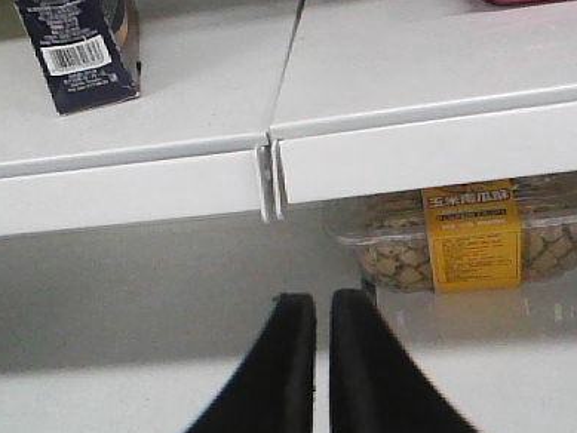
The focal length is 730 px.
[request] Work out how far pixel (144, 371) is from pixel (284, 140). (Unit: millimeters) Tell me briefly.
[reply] Around 390 mm, point to point.
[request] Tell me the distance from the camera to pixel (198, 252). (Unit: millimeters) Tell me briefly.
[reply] Somewhere near 759 mm.
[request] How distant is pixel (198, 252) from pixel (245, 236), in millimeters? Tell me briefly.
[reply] Roughly 51 mm in a straight line.
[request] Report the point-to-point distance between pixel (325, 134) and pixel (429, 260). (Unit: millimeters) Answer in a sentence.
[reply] I'd say 328 mm.
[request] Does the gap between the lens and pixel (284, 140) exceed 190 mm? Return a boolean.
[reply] True
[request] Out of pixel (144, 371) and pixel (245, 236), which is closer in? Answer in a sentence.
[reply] Pixel (144, 371) is closer.
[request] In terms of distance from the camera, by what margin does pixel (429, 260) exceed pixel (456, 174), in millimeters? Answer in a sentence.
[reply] It's 311 mm deeper.
